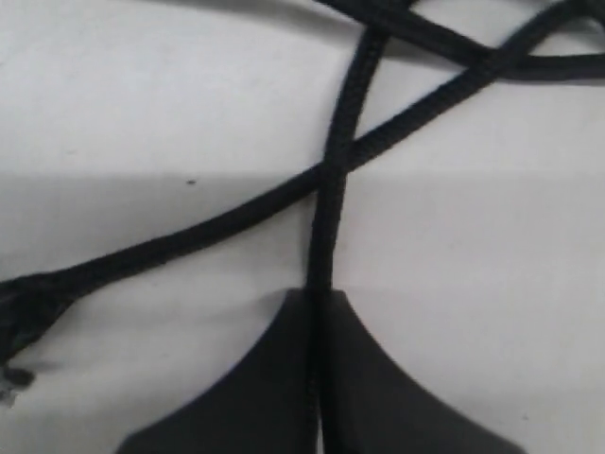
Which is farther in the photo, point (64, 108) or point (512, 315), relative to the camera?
point (512, 315)

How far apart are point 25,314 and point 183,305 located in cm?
3.5

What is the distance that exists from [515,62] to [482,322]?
7.3 cm

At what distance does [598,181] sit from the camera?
13.8 centimetres

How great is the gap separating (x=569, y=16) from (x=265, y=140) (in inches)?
3.44

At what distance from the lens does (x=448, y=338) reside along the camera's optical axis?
13.6 cm

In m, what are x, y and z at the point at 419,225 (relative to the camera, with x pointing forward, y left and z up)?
(0.129, -0.033, -0.005)

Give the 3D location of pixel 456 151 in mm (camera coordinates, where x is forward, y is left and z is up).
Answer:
(128, -42, 15)

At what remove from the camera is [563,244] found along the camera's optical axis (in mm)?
139

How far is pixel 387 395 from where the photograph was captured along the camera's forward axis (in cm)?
7.1

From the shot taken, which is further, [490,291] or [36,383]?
[490,291]

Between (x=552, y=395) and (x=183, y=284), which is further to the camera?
(x=552, y=395)

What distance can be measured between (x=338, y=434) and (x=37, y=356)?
8.6cm

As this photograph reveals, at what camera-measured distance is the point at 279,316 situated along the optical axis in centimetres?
10.0

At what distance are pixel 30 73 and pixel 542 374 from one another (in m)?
0.161

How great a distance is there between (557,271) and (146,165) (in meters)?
0.120

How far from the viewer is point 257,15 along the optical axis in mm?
113

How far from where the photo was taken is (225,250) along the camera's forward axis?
12.0 centimetres

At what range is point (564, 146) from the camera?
0.134m

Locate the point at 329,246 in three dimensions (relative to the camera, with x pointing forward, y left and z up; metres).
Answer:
(0.120, -0.007, -0.010)

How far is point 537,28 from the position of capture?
12.3 centimetres
